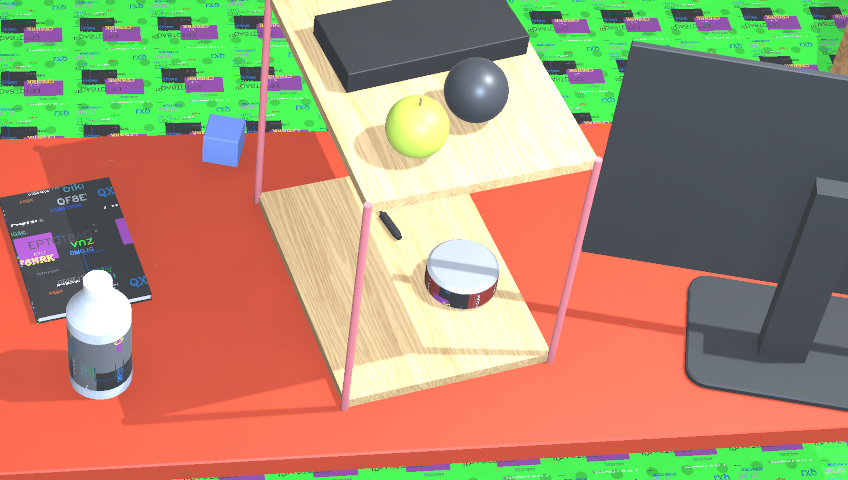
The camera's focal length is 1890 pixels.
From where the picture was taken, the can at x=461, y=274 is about 7.1 ft away.
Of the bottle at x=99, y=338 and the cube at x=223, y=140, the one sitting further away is the cube.
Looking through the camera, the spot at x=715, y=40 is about 12.6 ft away.
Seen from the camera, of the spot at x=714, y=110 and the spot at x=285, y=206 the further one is the spot at x=285, y=206.
